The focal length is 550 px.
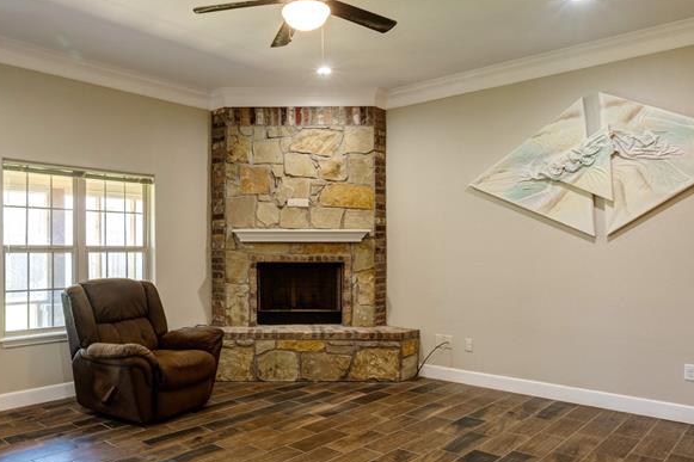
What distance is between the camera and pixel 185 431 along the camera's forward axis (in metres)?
3.70

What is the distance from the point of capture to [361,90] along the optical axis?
586 cm

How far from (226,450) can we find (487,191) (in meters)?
3.37

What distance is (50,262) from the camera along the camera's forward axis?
174 inches

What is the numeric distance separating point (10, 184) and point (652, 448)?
5044 mm

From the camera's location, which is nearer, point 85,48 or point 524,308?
point 85,48

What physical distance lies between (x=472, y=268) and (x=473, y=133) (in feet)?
4.23

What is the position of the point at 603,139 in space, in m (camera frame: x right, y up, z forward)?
(2.01, 0.73, 4.88)

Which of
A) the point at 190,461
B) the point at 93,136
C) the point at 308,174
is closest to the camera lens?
the point at 190,461

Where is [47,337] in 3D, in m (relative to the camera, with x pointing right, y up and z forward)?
(-2.53, -0.90, 4.26)

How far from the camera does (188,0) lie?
11.8 feet

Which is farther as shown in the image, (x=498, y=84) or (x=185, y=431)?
(x=498, y=84)

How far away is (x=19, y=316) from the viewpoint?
418cm

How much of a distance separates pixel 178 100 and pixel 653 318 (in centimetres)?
457

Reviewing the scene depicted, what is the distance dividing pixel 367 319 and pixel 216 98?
2809 mm

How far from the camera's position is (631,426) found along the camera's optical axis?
4.36 metres

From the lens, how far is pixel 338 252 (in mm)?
5808

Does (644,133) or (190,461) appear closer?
(190,461)

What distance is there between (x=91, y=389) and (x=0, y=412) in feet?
2.59

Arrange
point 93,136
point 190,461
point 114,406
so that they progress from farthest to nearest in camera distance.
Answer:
1. point 93,136
2. point 114,406
3. point 190,461

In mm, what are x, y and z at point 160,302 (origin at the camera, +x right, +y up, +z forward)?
(-1721, -660, 4822)

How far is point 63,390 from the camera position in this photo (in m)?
4.35

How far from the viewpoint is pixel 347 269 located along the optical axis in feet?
19.1
